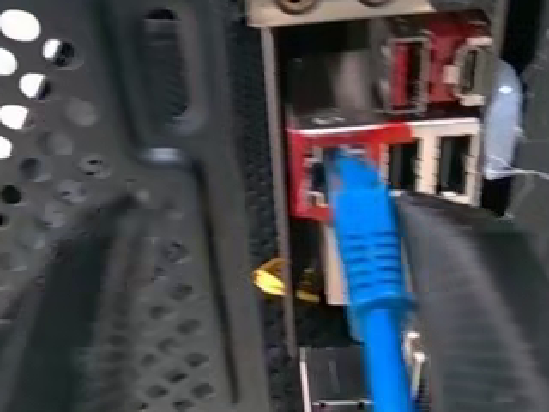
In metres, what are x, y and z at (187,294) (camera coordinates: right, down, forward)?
(-0.018, 0.018, 0.142)

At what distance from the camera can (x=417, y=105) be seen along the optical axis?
4.84 inches

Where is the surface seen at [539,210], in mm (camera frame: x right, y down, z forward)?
(51, 1, 137)

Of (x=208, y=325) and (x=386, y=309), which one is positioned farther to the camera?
(x=208, y=325)

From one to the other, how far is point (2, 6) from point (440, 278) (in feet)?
0.241

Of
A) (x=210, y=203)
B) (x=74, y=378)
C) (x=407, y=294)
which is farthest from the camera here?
(x=210, y=203)

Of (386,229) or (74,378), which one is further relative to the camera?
(386,229)

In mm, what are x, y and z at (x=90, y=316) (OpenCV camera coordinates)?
(-19, 11, 70)

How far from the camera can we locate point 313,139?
0.397ft

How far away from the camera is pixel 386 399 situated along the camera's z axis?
0.301ft

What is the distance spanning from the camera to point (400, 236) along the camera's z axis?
10.2 cm

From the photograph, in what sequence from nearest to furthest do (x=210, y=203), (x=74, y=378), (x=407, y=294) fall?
1. (x=74, y=378)
2. (x=407, y=294)
3. (x=210, y=203)

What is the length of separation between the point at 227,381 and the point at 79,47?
90 mm

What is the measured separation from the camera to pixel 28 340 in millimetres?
67

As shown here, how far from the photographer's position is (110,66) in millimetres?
106

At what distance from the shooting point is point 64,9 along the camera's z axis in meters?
0.099

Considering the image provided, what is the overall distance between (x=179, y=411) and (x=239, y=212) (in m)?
0.063

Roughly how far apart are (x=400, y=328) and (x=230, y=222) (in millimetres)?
46

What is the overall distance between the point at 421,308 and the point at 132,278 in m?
0.039

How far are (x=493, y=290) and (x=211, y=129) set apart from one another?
6.0cm

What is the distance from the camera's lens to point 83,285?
0.073m

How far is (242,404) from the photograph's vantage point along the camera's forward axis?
16.8 centimetres
